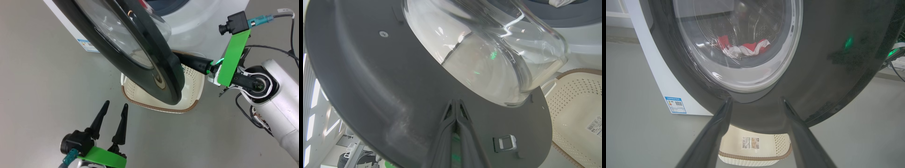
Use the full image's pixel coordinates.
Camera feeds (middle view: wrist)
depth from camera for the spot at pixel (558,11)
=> 10.2 inches.
